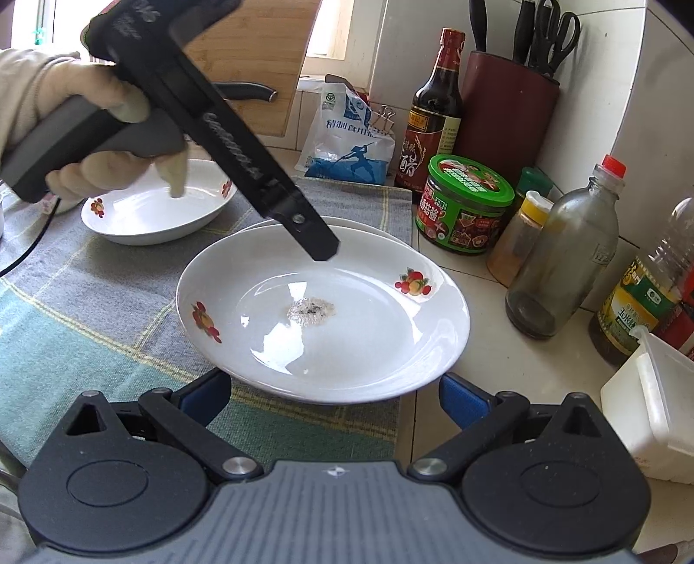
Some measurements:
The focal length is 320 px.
Estimate depth: the knife block at (508, 113).
Answer: The depth is 31.6 centimeters.
Is the spot at (572, 352) further back in the scene than the spot at (245, 73)?
Answer: No.
What is the distance between the knife block at (508, 113) and the spot at (430, 428), measured point to point?
Answer: ~37.2 centimeters
